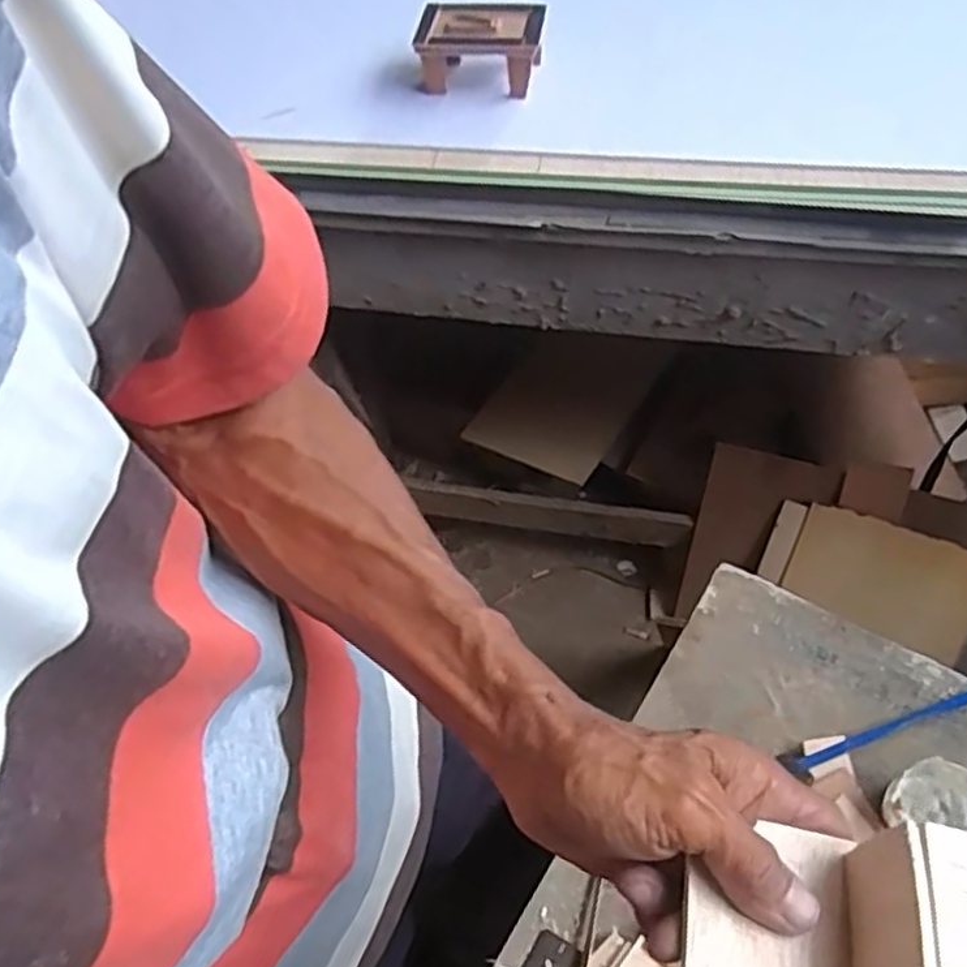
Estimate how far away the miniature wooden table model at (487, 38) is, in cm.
76.9
